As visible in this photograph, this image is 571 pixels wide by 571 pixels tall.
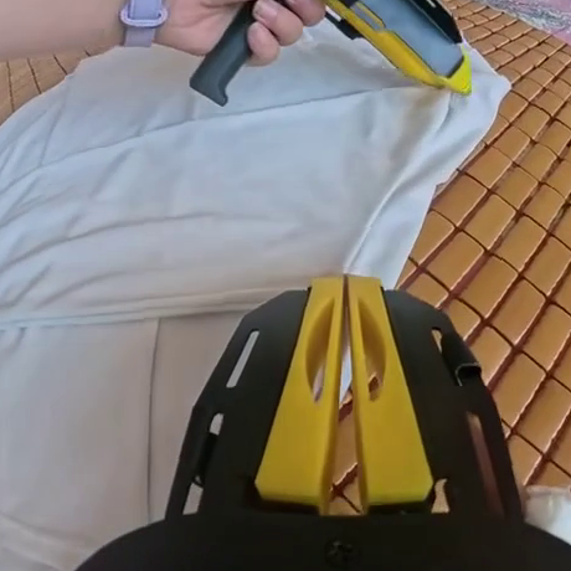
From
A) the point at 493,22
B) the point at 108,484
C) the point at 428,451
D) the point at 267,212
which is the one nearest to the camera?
the point at 428,451

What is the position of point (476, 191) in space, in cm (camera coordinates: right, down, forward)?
(11.4, -5.8, 18.6)

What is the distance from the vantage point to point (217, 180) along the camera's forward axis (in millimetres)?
215

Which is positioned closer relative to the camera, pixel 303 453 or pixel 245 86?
pixel 303 453

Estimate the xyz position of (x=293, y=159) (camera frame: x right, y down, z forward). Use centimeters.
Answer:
(0.4, -8.0, 21.5)

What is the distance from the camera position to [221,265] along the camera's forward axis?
0.191 metres

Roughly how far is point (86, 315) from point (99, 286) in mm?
19

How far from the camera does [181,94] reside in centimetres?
26.0

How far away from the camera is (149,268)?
0.639ft

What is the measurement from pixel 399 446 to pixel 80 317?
0.624 feet

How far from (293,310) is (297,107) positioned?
0.629 ft

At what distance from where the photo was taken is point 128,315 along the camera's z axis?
0.185 m

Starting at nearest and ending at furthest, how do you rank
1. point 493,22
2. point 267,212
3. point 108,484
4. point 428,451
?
1. point 428,451
2. point 108,484
3. point 267,212
4. point 493,22

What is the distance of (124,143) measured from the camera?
24.3 centimetres

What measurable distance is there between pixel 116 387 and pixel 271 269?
0.338ft

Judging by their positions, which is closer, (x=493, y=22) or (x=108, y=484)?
(x=108, y=484)

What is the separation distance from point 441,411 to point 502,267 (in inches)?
5.28

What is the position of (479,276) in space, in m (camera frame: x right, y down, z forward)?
(0.102, -0.005, 0.165)

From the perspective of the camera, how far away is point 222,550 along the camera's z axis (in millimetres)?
46

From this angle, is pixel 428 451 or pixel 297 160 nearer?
pixel 428 451

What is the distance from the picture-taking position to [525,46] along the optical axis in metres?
0.251

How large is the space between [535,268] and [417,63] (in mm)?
140

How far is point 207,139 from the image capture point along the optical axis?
0.761ft
